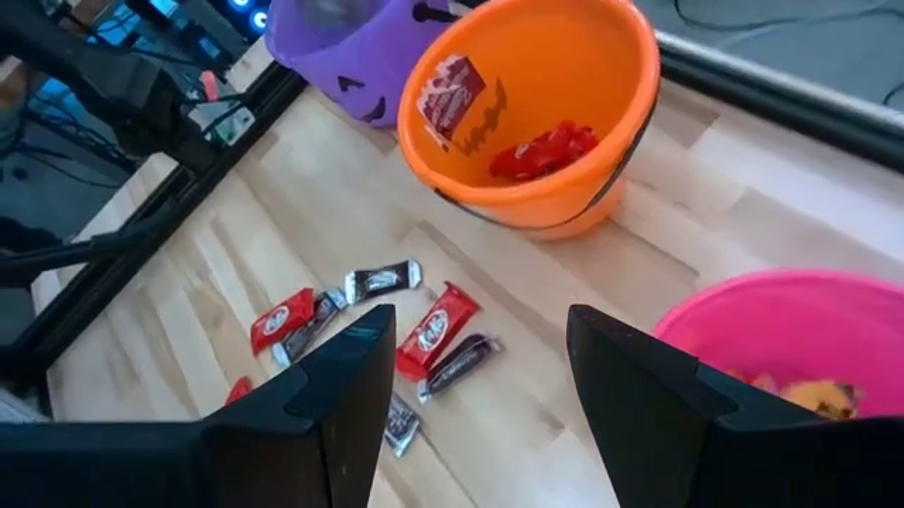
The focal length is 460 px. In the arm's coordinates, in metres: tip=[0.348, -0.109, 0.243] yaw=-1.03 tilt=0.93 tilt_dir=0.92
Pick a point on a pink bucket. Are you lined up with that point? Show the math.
Pink bucket: pixel (791, 339)
Going straight down, the gripper lands at: (630, 432)
Error right in the picture: about 0.096 m
Error up in the picture: about 0.037 m
Picture right, in the arm's axes = (cos(yaw), sin(yaw)) = (cos(-1.03), sin(-1.03)) = (0.515, -0.857)
Picture up, in the arm's axes = (-sin(yaw), cos(yaw)) = (0.857, 0.515)
Move = error right * picture right + error up * picture up = 0.096 * (0.515, -0.857) + 0.037 * (0.857, 0.515) = (0.081, -0.063) m
New position = tip + move = (0.348, -0.109) + (0.081, -0.063) = (0.429, -0.172) m
Length of the move = sqrt(0.081^2 + (-0.063)^2) = 0.103 m
Lined up (within 0.02 m)? 0.103 >= 0.02, so no
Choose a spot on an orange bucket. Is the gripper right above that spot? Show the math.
Orange bucket: pixel (567, 85)
Going straight down, the gripper lands at: (630, 432)
Error right in the picture: about 0.004 m
Error up in the picture: about 0.248 m
Picture right, in the arm's axes = (cos(yaw), sin(yaw)) = (cos(-1.03), sin(-1.03)) = (0.515, -0.857)
Picture up, in the arm's axes = (-sin(yaw), cos(yaw)) = (0.857, 0.515)
Move = error right * picture right + error up * picture up = 0.004 * (0.515, -0.857) + 0.248 * (0.857, 0.515) = (0.215, 0.124) m
New position = tip + move = (0.348, -0.109) + (0.215, 0.124) = (0.563, 0.015) m
Length of the move = sqrt(0.215^2 + 0.124^2) = 0.248 m
Lined up (within 0.02 m)? 0.248 >= 0.02, so no
